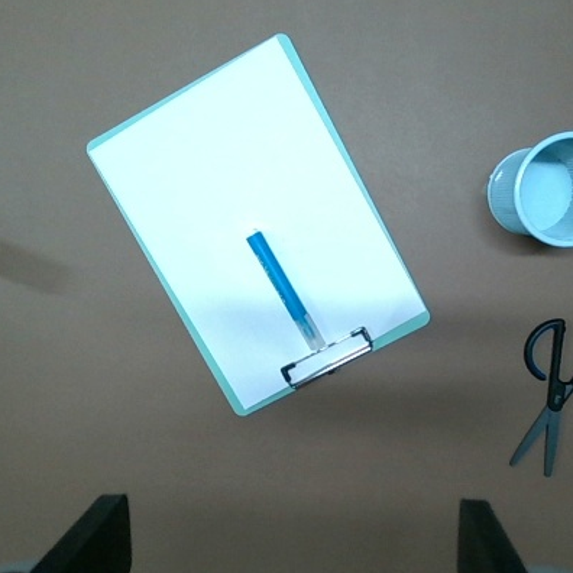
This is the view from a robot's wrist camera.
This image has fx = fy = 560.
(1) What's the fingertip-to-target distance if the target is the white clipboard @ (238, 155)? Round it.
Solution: Around 43 cm, I'd say.
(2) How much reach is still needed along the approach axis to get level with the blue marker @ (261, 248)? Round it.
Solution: It's 39 cm.
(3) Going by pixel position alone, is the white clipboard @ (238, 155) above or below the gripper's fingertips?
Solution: In the frame, the white clipboard @ (238, 155) is above the gripper's fingertips.
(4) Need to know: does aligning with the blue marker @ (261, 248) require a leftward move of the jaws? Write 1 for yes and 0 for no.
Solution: 1
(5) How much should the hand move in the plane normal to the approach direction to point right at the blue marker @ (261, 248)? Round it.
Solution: Move 6 cm to the left and 7 cm up.
